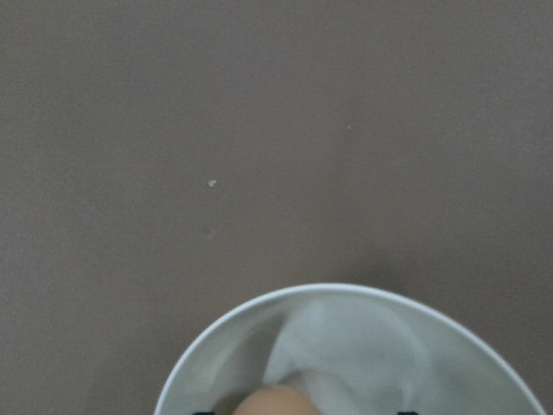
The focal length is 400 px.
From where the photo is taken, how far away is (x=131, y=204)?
0.174 m

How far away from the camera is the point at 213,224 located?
0.573 feet

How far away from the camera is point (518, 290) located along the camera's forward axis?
17.6 centimetres

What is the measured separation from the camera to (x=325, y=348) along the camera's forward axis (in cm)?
16.3

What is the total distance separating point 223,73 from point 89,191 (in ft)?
0.255

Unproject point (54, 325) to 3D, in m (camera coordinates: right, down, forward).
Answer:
(-0.095, 0.050, 0.172)

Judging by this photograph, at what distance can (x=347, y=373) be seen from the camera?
0.163 meters

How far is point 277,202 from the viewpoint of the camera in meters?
0.175

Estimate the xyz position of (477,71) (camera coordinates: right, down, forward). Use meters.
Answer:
(0.090, -0.062, 0.180)

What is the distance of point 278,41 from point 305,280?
106 mm

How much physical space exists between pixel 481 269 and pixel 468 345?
3.5 centimetres

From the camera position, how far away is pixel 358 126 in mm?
177

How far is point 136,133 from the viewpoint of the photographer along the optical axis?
176mm

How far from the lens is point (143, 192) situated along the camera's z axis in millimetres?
175

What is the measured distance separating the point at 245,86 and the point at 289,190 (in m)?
0.050

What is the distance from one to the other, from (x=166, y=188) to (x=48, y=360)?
88 mm

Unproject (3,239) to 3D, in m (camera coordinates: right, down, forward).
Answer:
(-0.118, 0.013, 0.173)

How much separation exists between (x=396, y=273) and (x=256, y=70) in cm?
10.8
